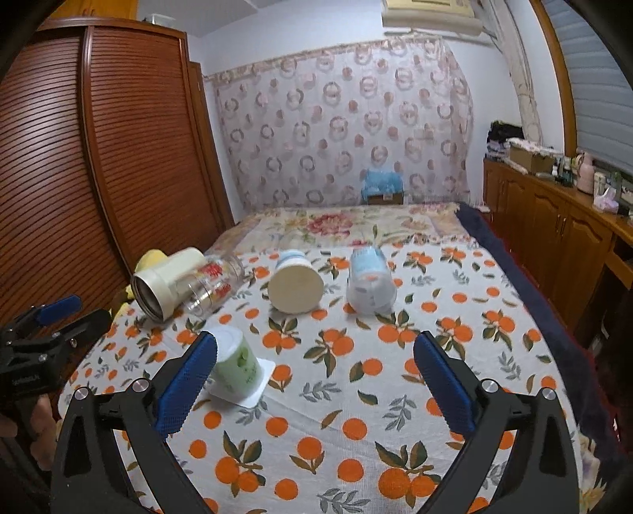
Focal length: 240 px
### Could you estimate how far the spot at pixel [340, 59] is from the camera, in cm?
150.8 cm from the camera.

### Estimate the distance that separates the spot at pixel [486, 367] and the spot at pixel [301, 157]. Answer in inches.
Just about 86.2 in.

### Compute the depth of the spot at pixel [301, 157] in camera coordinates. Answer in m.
About 2.064 m.

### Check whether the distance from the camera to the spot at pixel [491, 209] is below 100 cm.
No

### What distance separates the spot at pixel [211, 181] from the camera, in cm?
Depth: 135.8 cm.

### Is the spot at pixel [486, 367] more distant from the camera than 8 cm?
Yes

